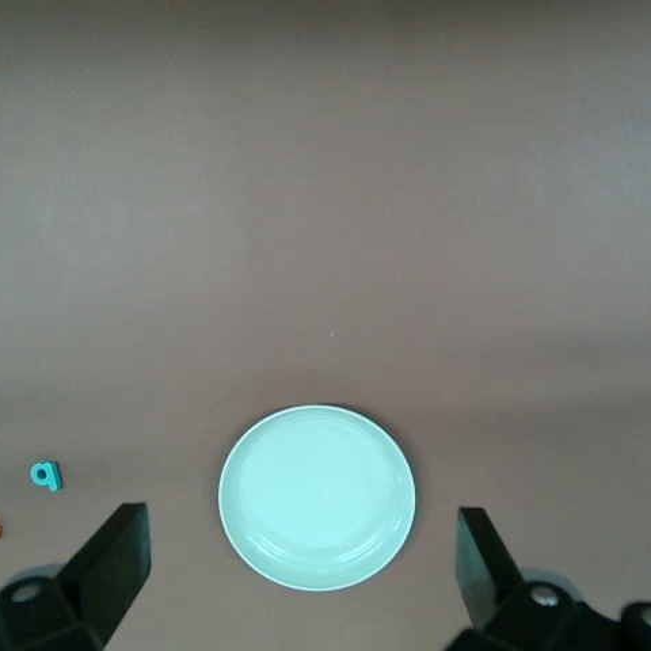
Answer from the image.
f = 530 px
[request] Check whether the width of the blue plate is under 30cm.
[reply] Yes
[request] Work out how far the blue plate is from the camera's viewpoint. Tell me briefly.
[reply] The depth is 54.8cm.
